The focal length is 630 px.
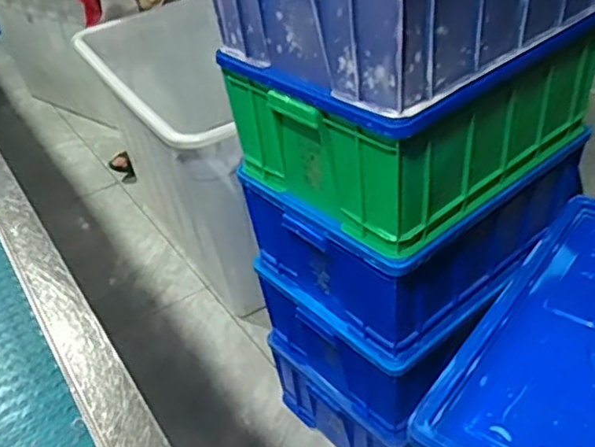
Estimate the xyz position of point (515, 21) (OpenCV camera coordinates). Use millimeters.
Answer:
(306, -284, 901)

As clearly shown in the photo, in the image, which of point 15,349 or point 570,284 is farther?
point 570,284

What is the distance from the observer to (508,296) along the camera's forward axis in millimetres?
885

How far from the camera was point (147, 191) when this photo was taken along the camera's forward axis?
2.416 m

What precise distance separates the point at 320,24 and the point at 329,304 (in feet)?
1.831

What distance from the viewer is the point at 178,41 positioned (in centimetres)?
236.5

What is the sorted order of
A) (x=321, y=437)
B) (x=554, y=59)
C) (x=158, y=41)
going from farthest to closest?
(x=158, y=41) > (x=321, y=437) > (x=554, y=59)

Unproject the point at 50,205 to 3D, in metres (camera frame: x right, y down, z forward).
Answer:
(-0.987, -0.074, 2.492)

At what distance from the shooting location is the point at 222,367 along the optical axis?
5.748 feet

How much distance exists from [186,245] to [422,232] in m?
1.322

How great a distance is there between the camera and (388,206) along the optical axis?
918 millimetres

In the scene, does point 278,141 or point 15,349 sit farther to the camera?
point 278,141

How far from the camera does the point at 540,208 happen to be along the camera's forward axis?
1280 millimetres

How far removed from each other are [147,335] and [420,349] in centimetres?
97.5

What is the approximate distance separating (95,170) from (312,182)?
190.6cm

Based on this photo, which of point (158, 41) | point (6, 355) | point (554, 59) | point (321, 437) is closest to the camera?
point (6, 355)

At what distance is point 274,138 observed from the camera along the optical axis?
107.9 centimetres

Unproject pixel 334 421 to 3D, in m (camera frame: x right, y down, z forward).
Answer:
(0.083, 0.446, 1.429)

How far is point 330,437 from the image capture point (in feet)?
5.068

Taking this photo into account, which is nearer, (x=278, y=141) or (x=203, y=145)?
(x=278, y=141)

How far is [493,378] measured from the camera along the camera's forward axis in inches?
30.95

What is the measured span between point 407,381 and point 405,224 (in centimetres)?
46.5

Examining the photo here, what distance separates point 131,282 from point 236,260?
0.468 meters
